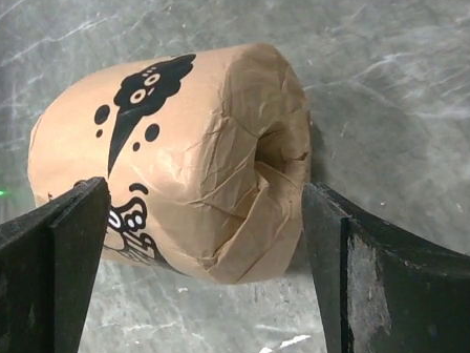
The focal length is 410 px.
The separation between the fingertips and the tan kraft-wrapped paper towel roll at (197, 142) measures 1.6 centimeters.
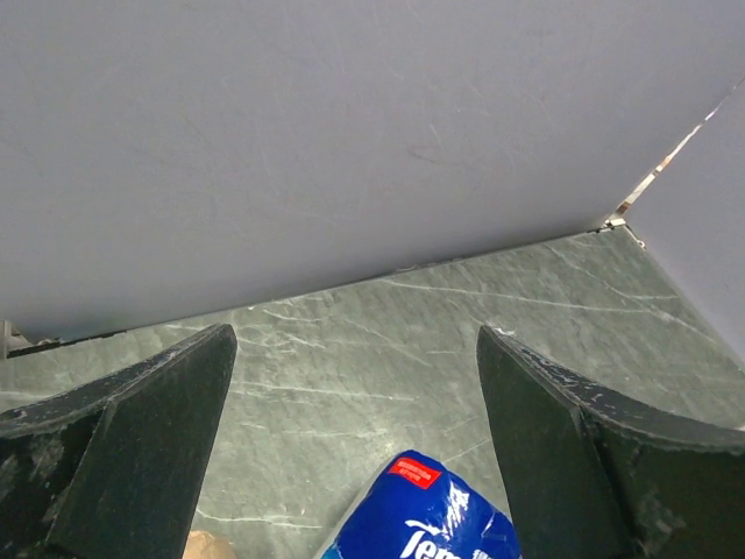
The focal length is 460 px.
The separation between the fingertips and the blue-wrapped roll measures 16.2 centimeters.
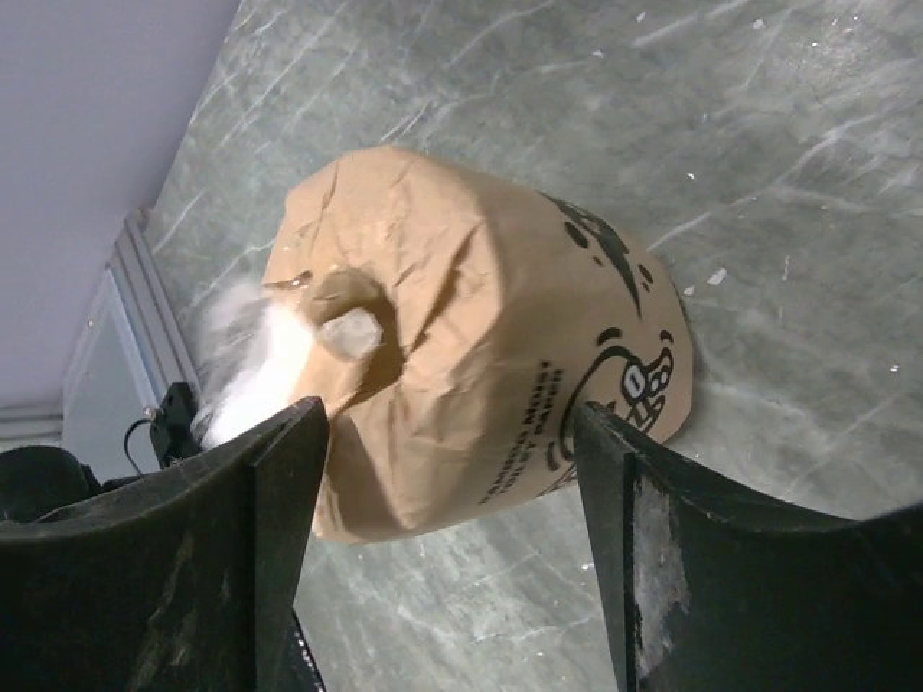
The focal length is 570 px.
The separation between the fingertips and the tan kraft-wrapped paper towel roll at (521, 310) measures 4.0 centimeters.
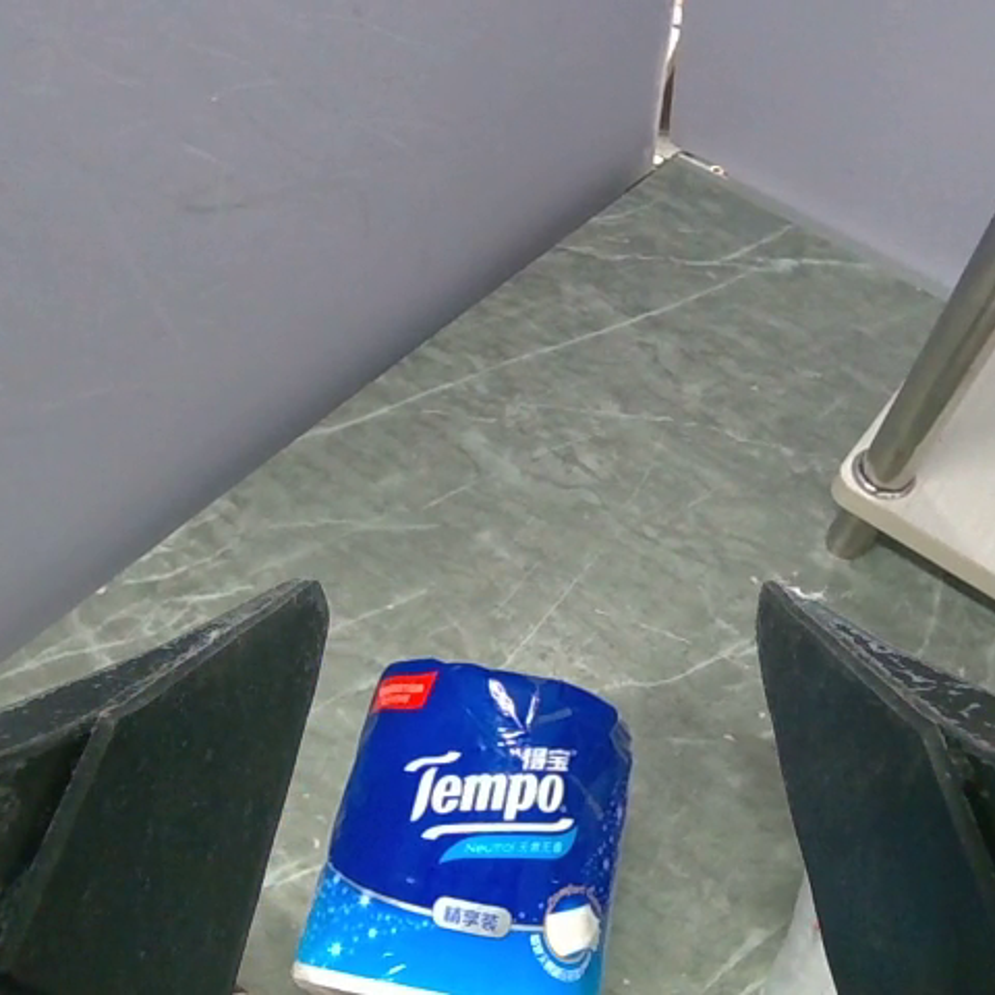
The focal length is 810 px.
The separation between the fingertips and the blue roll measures 15.1 centimeters.
